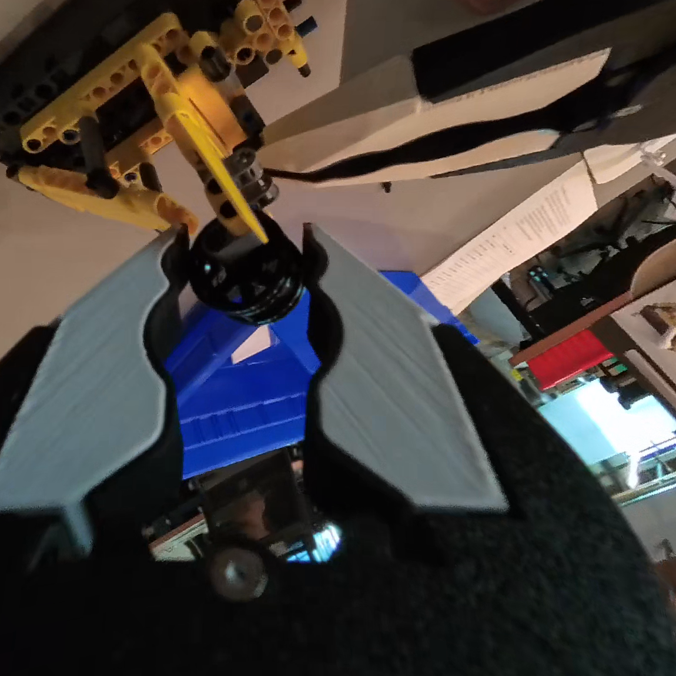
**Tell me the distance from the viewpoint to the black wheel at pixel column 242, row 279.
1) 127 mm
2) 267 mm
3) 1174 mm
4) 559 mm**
1)

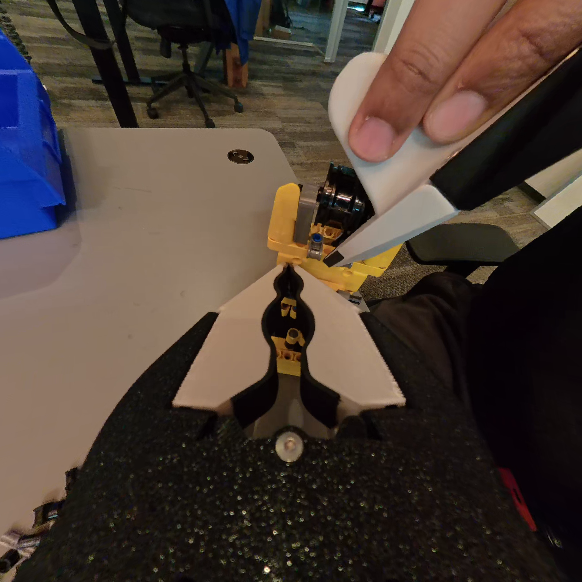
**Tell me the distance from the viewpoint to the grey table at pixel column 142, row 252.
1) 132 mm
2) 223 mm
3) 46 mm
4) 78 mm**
2)

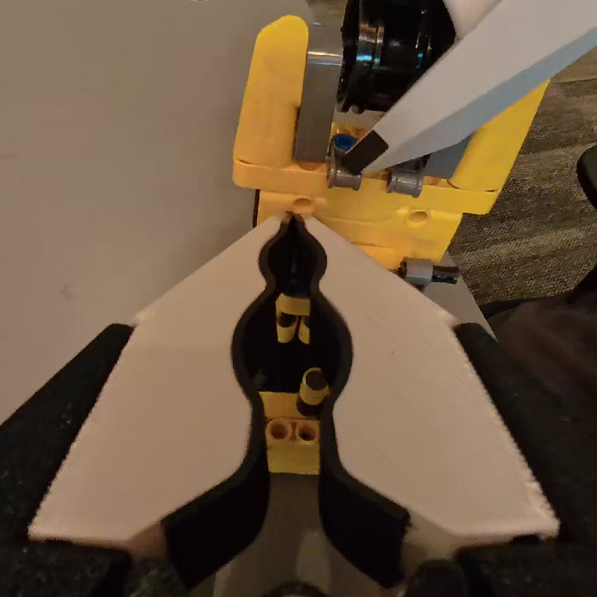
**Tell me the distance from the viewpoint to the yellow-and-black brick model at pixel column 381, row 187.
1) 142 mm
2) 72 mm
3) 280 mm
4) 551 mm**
1)

